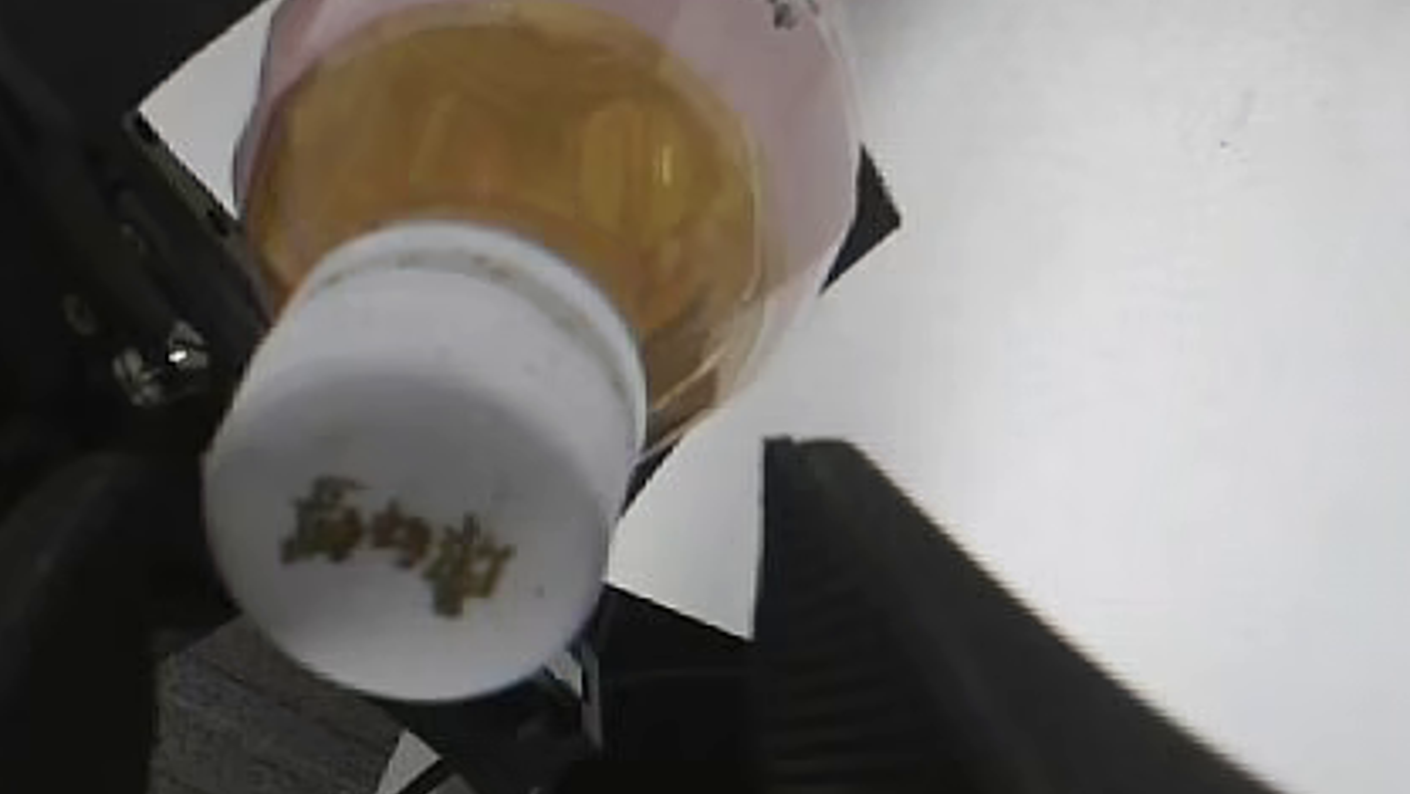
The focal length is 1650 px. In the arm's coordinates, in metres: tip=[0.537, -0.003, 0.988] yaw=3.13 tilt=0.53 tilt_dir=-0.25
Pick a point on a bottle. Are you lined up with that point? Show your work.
Bottle: pixel (569, 109)
Where the gripper would land: (454, 560)
Error right in the image ≈ -0.001 m
Error up in the image ≈ 0.030 m
Image right, in the arm's axes = (cos(yaw), sin(yaw)) = (cos(3.13), sin(3.13)) = (-1.000, 0.012)
Image up, in the arm's axes = (-sin(yaw), cos(yaw)) = (-0.012, -1.000)
Move = error right * image right + error up * image up = -0.001 * (-1.000, 0.012) + 0.030 * (-0.012, -1.000) = (0.001, -0.030) m
Target = tip + move = (0.537, -0.003) + (0.001, -0.030) = (0.538, -0.033) m
Length of the move = sqrt(0.001^2 + (-0.030)^2) = 0.030 m
Lined up (within 0.02 m)? 0.030 >= 0.02, so no
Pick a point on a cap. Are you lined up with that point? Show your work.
Cap: pixel (407, 467)
Where the gripper would land: (454, 560)
Error right in the image ≈ 0.003 m
Error up in the image ≈ 0.014 m
Image right, in the arm's axes = (cos(yaw), sin(yaw)) = (cos(3.13), sin(3.13)) = (-1.000, 0.012)
Image up, in the arm's axes = (-sin(yaw), cos(yaw)) = (-0.012, -1.000)
Move = error right * image right + error up * image up = 0.003 * (-1.000, 0.012) + 0.014 * (-0.012, -1.000) = (-0.003, -0.014) m
Target = tip + move = (0.537, -0.003) + (-0.003, -0.014) = (0.534, -0.017) m
Length of the move = sqrt((-0.003)^2 + (-0.014)^2) = 0.014 m
Lined up (within 0.02 m)? 0.014 < 0.02, so yes
